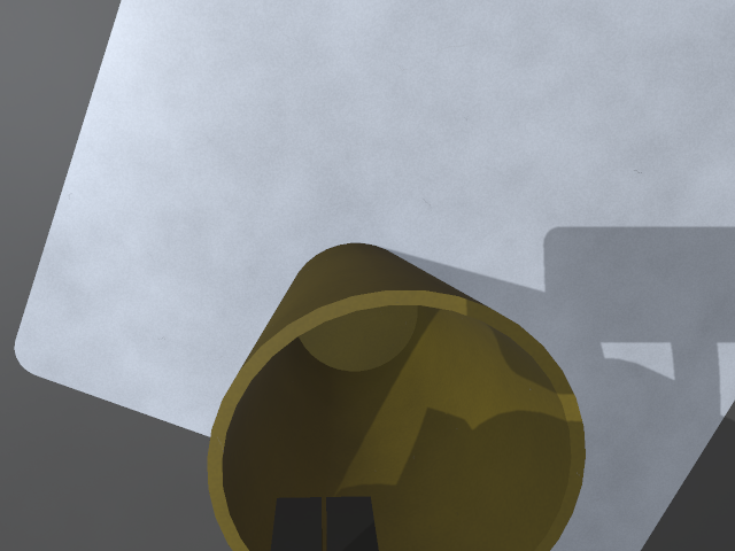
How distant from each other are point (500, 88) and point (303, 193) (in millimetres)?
81

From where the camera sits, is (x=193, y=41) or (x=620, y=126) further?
(x=620, y=126)

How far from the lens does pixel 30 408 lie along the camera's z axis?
22.2 cm

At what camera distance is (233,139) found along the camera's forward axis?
20.5cm

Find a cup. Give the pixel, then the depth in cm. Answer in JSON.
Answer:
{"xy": [397, 414], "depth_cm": 19.5}

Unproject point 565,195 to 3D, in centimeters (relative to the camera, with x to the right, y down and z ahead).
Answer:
(7.5, -3.0, 22.2)

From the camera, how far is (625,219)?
0.227 m

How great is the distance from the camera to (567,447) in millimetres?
121

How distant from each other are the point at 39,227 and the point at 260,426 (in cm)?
12.5

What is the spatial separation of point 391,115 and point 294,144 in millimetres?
37

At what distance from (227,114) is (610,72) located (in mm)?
139

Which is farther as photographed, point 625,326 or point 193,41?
point 625,326

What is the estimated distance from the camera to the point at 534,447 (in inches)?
5.31

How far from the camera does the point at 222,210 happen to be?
21.0cm

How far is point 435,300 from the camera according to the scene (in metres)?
0.109

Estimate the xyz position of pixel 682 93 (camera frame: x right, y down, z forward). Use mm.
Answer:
(115, -67, 218)

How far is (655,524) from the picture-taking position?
0.262 m
